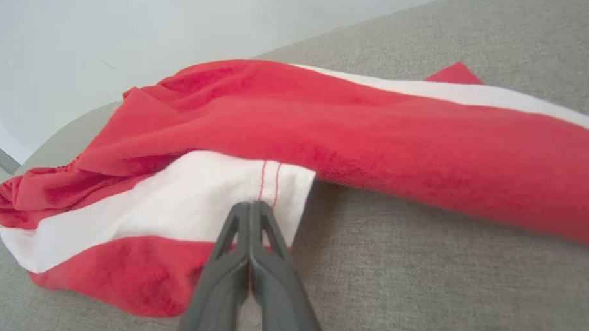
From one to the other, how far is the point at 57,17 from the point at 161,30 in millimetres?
216

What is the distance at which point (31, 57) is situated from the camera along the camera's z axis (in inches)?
24.47

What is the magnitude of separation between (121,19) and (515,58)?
57.7 cm

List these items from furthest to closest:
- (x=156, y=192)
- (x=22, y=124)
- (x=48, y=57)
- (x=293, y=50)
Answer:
(x=22, y=124) → (x=48, y=57) → (x=293, y=50) → (x=156, y=192)

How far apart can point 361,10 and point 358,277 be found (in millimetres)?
420

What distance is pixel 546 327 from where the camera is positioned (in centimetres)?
9.1

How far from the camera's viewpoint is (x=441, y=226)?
0.394 feet

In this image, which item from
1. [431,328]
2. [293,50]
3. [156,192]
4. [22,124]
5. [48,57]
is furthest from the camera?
[22,124]

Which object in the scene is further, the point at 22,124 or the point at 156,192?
the point at 22,124

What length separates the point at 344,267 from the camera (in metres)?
0.122

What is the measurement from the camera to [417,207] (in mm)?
128

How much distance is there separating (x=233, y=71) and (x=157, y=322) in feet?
0.469

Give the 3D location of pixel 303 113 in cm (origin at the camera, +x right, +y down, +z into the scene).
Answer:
(0.3, -2.0, 12.0)

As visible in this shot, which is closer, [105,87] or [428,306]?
[428,306]

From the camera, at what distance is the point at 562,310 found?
0.092m

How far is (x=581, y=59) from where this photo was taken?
0.154m

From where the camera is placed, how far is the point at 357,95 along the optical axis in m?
0.146

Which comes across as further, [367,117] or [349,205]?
[349,205]

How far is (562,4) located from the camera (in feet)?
0.638

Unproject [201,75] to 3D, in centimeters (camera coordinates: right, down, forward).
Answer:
(-6.0, -5.9, 20.3)

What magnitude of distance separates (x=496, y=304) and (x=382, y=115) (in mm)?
69

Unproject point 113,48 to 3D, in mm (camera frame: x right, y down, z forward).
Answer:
(-341, -223, 568)

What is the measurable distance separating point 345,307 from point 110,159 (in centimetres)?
12.0
